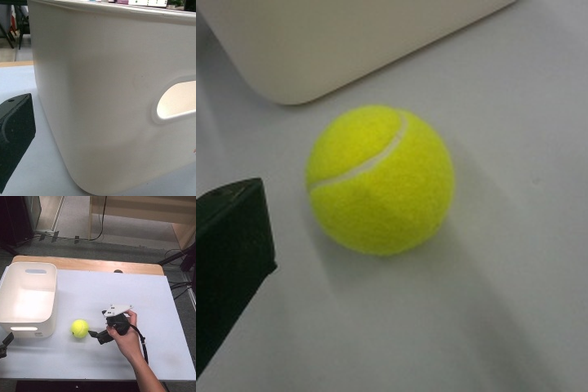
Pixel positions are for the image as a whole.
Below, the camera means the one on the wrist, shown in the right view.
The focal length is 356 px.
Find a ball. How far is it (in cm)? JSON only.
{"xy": [381, 178], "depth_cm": 13.3}
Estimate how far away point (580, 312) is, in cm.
15.8
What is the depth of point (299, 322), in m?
0.164
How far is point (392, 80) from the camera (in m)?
0.248
